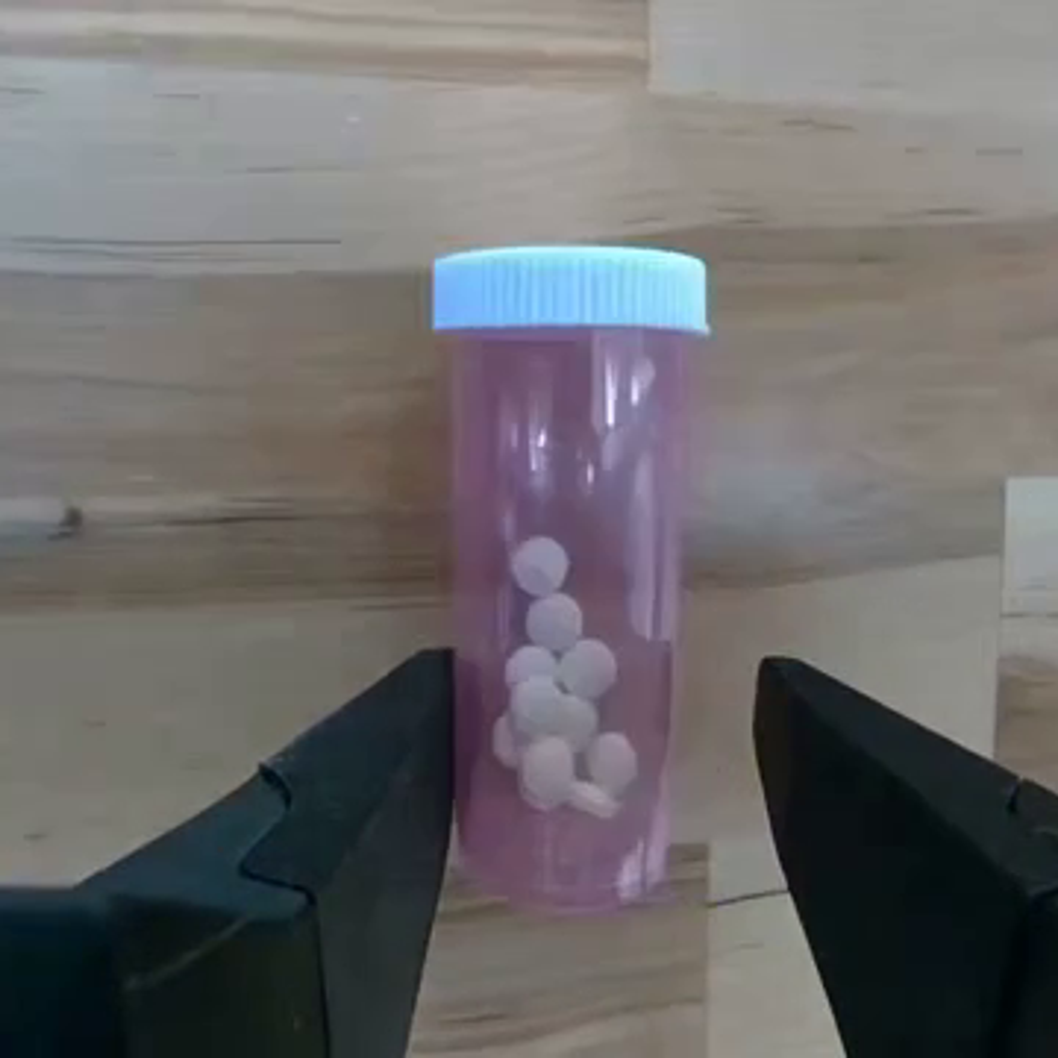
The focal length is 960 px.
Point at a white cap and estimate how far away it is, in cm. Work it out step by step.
Pixel: (518, 283)
Edge pixels: (436, 285), (704, 291)
Apparent span = √((704 − 436)² + (291 − 285)²) = 268 px
Real span ≈ 2.7 cm
Depth = focal length × real span / apparent span = 960 × 2.7 / 268 = 9.7 cm
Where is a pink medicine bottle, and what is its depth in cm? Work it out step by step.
Pixel: (571, 321)
Edge pixels: (571, 248), (571, 909)
Apparent span = 909 − 248 = 661 px
Real span ≈ 6.8 cm
Depth = focal length × real span / apparent span = 960 × 6.8 / 661 = 9.9 cm
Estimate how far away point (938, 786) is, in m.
0.074
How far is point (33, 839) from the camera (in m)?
0.105
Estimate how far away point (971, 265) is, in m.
0.118
